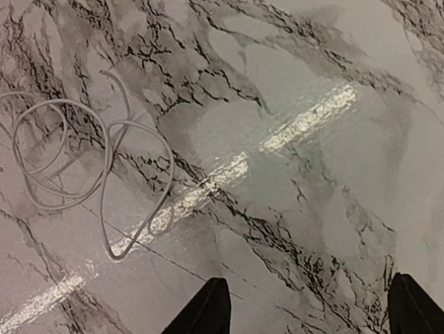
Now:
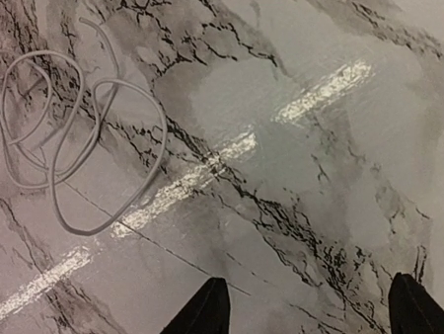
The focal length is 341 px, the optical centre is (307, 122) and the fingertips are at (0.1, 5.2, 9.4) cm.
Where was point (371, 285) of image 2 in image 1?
[346, 289]
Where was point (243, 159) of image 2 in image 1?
[234, 184]
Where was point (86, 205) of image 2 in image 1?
[100, 223]
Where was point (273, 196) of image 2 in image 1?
[260, 214]
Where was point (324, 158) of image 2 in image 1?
[301, 182]
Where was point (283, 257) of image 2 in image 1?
[270, 265]
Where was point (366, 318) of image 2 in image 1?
[343, 319]
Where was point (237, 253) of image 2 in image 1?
[230, 263]
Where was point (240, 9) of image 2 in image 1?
[229, 57]
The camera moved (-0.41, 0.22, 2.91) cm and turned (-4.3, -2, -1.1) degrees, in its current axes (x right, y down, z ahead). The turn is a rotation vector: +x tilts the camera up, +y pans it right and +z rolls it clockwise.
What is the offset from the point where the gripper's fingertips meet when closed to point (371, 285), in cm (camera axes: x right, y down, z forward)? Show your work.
Match in image 1: (346, 289)
Lens distortion: noticeable, but triangulation still works here
With the camera's turn undone = (346, 289) rotated by (4.3, 2, 1.1) degrees = (354, 260)
Shift in y = 260 - 285 = -25 px
Pixels from centre = 260 - 122 = 138 px
Depth = (focal length * move down - pixels from centre * move ahead) / shift = (341 * 0.22 - 138 * 2.91) / (-25) = (75.02 - 401.58) / (-25) = -326.56 / (-25) = 13.1 cm
Right of the camera ~ 2.7 cm
Down from the camera ~ 6.9 cm
Offset = (right, down, depth) - fingertips = (2.7, 6.9, 13.1) - (0.1, 5.2, 9.4) = (2.6, 1.7, 3.7) cm
Between the fingers? no
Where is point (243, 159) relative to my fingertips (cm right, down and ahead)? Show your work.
Match in image 1: (234, 184)
Lens distortion: small
With the camera's turn undone = (234, 184) rotated by (4.3, 2, 1.1) degrees = (246, 156)
Shift in x = 246 - 243 = 3 px, too small to triangulate
Depth ~ 13.7 cm
Right of the camera = (x - centre x) * depth / focal length = (243 - 307) * 13.7 / 341 = -2.6 cm
Down from the camera = (y - centre y) * depth / focal length = (159 - 122) * 13.7 / 341 = 1.5 cm
Offset = (right, down, depth) - fingertips = (-2.6, 1.5, 13.7) - (0.1, 5.2, 9.4) = (-2.7, -3.7, 4.3) cm
Between the fingers? no
